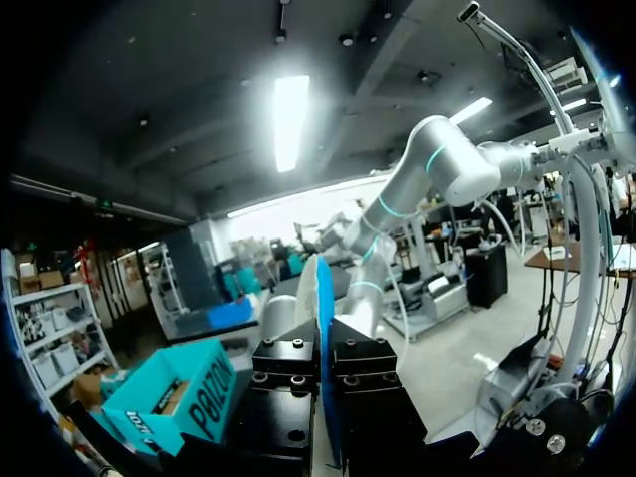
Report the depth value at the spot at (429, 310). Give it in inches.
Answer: about 68.9 in
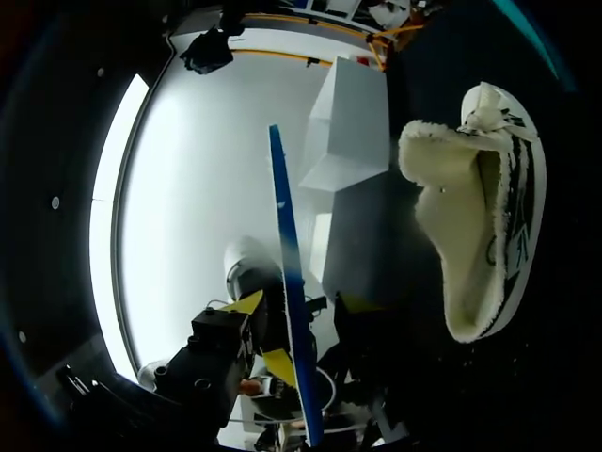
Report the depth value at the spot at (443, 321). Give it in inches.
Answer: about 7.3 in
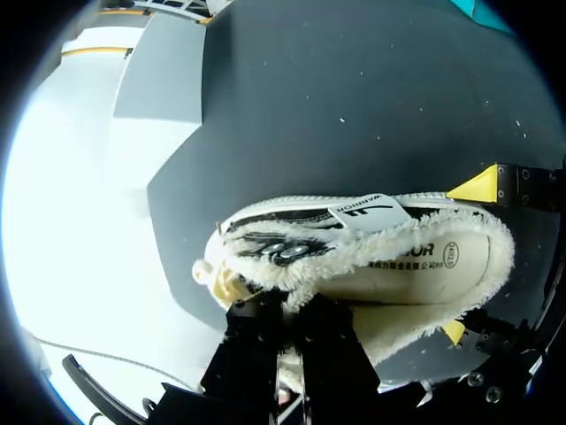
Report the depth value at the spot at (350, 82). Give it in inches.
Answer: about 4.7 in
